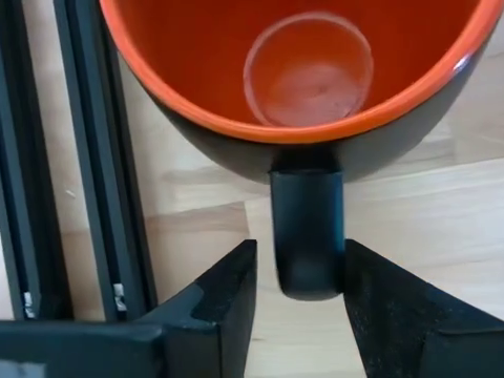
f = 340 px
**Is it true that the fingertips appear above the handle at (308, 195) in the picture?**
no

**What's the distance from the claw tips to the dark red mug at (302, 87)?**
7.6 cm

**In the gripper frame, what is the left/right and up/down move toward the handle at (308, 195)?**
0.1 cm right and 2.4 cm up

